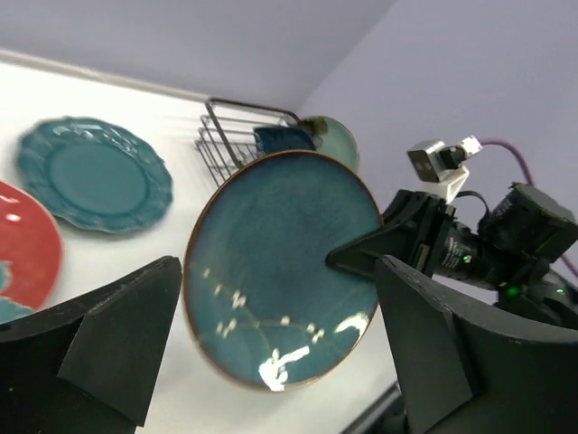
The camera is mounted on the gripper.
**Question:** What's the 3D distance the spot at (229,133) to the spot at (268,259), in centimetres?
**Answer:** 53.6 centimetres

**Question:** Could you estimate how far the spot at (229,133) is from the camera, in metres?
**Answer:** 0.780 metres

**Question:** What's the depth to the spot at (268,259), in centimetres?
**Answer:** 30.9 centimetres

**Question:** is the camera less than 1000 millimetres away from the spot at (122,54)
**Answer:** yes

